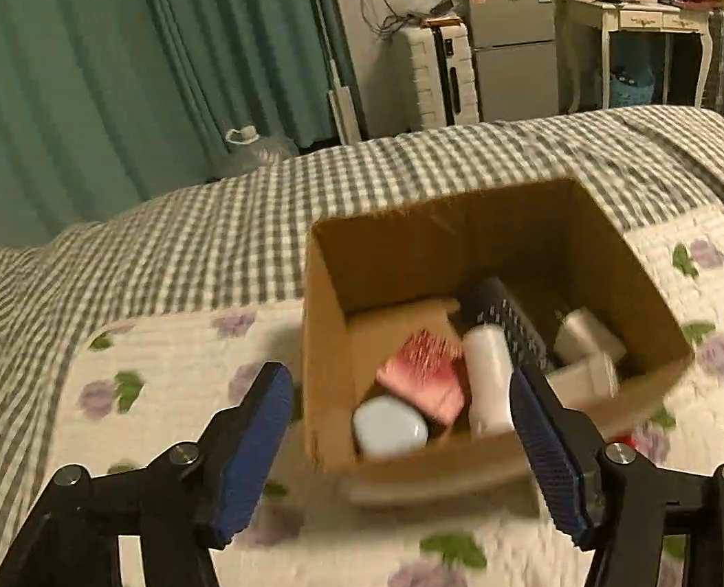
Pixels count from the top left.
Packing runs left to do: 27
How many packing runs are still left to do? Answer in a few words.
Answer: 27 packing runs
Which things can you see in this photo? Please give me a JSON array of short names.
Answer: ["open cardboard box", "pink and red item", "white cylinder", "dark object with small markings", "pale rounded object", "checked fabric", "floral quilted cover", "green curtain", "white suitcase", "white table with drawers", "gripper fingers"]
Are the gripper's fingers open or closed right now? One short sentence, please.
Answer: The gripper is open.
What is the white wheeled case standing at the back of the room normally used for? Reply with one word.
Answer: Travel
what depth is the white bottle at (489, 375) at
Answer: Approx. 27.9 cm
